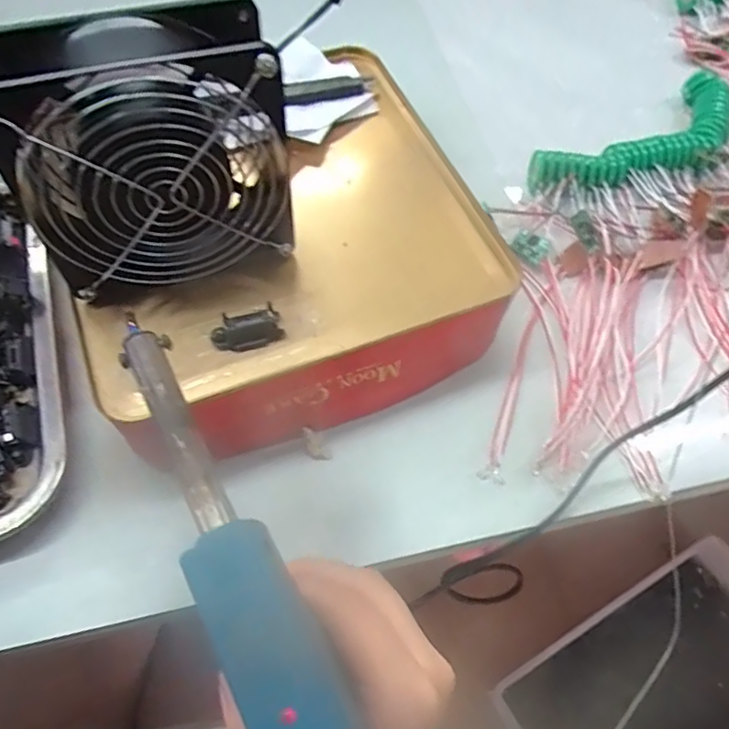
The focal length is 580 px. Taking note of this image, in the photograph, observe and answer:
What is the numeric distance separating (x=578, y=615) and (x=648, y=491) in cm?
67.2

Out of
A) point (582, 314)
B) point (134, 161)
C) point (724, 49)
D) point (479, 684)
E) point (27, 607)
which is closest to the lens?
point (134, 161)

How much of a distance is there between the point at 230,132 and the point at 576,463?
0.254m

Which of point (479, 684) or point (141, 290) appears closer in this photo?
point (141, 290)

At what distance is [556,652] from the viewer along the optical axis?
890mm

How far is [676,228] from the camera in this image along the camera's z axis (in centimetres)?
40.2

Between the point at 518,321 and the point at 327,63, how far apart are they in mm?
229

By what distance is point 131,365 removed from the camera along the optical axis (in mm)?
213

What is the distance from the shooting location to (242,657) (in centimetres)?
16.5

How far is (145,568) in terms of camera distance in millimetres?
299

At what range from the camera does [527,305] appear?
0.395 metres

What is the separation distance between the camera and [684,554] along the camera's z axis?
0.984 m

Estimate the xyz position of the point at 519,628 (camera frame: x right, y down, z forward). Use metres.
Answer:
(0.244, 0.415, 0.891)

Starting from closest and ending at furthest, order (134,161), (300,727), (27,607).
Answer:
(300,727), (134,161), (27,607)

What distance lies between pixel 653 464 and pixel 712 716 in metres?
0.831

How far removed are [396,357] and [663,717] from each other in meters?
0.947

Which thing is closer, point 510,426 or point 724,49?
point 510,426

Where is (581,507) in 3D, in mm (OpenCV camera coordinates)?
(124, 82, 327)

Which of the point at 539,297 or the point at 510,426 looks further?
the point at 539,297

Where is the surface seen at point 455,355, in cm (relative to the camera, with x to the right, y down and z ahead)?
(5.4, -0.5, 34.1)

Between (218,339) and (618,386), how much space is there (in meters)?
0.246

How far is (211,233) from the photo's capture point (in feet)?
0.969

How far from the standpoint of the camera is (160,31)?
23.3 cm
